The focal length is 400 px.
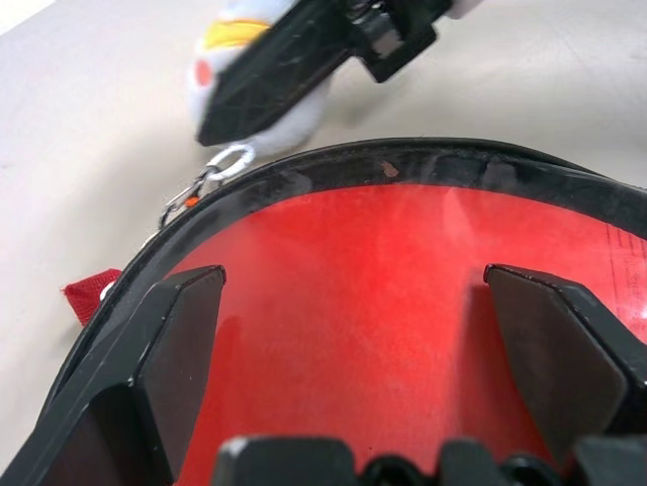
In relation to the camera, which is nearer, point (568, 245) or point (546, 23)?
point (568, 245)

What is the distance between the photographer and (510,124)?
0.158m

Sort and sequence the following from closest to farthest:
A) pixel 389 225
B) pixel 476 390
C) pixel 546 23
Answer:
1. pixel 476 390
2. pixel 389 225
3. pixel 546 23

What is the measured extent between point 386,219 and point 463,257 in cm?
2.7

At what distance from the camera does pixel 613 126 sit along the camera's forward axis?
0.151 meters

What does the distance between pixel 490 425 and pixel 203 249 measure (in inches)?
3.74

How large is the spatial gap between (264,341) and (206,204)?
0.055 metres

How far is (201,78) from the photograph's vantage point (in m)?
0.144

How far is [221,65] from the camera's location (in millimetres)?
138

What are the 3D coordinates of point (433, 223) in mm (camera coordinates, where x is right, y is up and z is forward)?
(35, 7, 125)

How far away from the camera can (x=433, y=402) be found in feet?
0.301

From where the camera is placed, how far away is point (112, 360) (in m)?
0.061

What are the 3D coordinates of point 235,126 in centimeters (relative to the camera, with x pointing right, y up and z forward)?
(-3.2, 4.5, 14.7)

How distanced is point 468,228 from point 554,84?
0.096m

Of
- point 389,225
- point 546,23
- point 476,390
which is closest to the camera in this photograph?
point 476,390

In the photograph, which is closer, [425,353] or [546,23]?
[425,353]

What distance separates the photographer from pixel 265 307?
0.376 feet

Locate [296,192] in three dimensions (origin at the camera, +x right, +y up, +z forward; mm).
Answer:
(-9, 19, 140)

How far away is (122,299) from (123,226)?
0.049m

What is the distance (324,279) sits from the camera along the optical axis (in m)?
0.119

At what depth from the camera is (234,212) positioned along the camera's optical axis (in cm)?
13.9
